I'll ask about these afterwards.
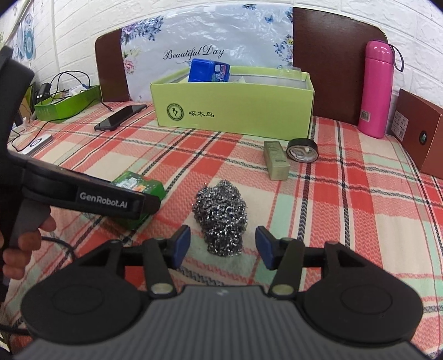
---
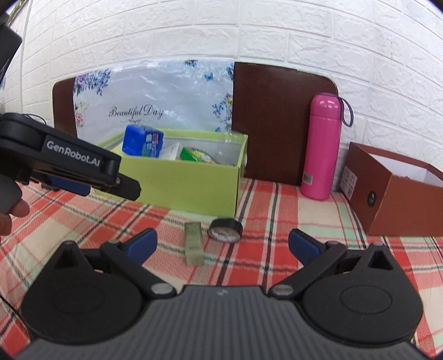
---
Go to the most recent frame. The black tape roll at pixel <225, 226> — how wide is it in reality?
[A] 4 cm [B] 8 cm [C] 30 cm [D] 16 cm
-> [A] 4 cm
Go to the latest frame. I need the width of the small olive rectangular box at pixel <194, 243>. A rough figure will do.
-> 2 cm
